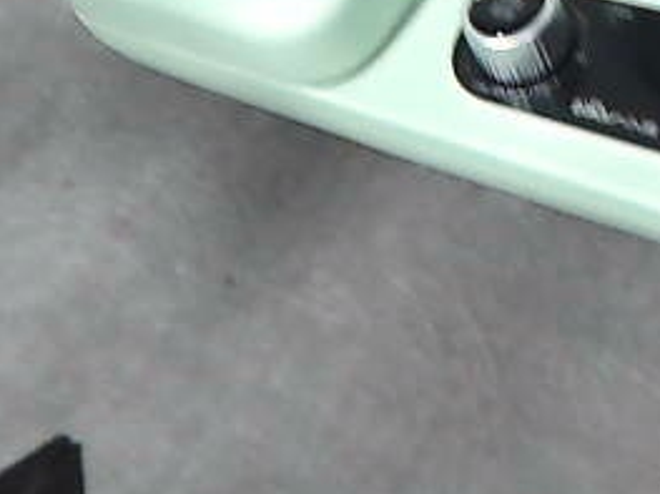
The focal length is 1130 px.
Does the surface at <430, 86> fall at a range of less than 9 inches from the camera? Answer yes or no.
No.
Can you tell if the surface at <405, 101> is closer to the camera than the surface at <111, 347>? Answer yes or no.
Yes.
The surface at <387, 432> and the surface at <342, 46>: distance? A rough figure will do.
~5 inches.
Is the surface at <568, 78> more remote from the camera than the surface at <141, 109>? Answer yes or no.
No.
